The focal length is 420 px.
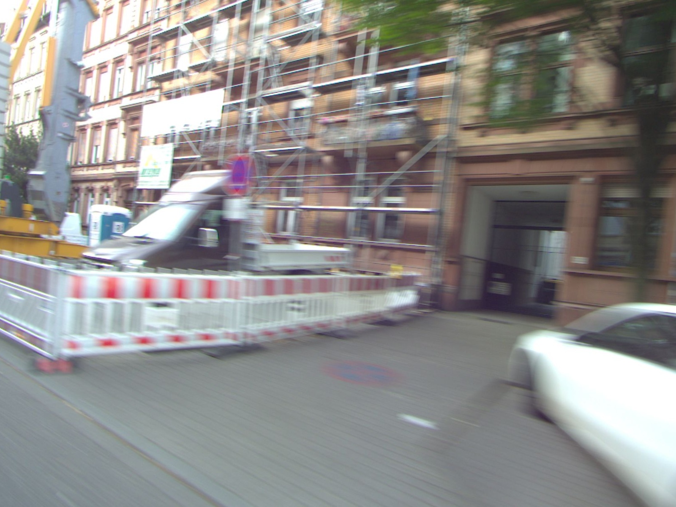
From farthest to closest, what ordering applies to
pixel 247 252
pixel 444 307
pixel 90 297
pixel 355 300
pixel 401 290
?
1. pixel 444 307
2. pixel 401 290
3. pixel 247 252
4. pixel 355 300
5. pixel 90 297

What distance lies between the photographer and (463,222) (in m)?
12.3

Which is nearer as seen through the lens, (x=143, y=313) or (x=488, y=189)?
(x=143, y=313)

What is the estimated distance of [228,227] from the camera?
8.12 m

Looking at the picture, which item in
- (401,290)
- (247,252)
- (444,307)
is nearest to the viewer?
(247,252)

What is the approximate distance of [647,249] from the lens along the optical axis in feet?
22.3

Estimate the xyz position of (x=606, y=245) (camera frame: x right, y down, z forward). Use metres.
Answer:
(8.18, -0.22, 12.96)

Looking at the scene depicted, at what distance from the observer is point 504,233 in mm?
16421

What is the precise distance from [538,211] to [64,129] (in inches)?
654

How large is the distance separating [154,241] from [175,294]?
2.28 meters

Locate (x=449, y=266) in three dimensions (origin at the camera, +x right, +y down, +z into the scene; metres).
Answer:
(3.26, 0.38, 12.30)

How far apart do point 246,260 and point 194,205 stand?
1.73 metres

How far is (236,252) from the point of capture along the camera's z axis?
8.21 meters

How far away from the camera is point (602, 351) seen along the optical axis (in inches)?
141

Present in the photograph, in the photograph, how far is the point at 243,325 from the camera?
26.0 ft

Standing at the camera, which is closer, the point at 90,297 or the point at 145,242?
the point at 90,297

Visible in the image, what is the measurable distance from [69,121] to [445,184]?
1197cm

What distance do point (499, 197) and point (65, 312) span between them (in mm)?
12642

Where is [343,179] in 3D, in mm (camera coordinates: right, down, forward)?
(188, -2439, 14472)

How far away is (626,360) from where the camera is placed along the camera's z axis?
3.14m

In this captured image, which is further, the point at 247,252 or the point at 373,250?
the point at 373,250

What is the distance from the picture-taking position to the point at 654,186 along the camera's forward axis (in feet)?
22.1

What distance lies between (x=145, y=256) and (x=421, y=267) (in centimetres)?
820
